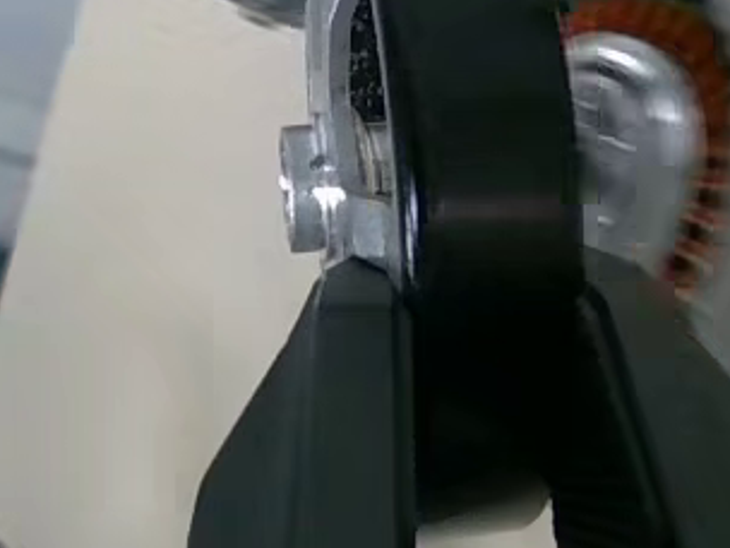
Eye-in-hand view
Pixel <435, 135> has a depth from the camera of 0.072 meters.
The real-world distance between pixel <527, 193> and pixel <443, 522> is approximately 0.030 meters.
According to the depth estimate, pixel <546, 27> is 0.075 meters from the camera.
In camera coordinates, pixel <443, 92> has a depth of 0.073 meters.
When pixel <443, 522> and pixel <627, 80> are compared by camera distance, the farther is pixel <627, 80>.
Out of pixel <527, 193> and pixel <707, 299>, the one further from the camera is pixel <707, 299>.
